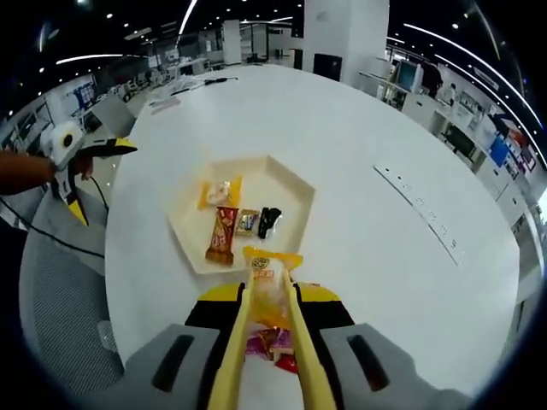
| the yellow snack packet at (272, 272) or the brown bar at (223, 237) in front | yellow snack packet |
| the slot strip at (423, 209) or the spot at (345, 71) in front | slot strip at (423, 209) |
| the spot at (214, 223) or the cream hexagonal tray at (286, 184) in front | spot at (214, 223) |
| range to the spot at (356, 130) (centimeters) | 46.2 |
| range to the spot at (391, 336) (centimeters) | 15.0 |
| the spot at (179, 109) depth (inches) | 23.9 |
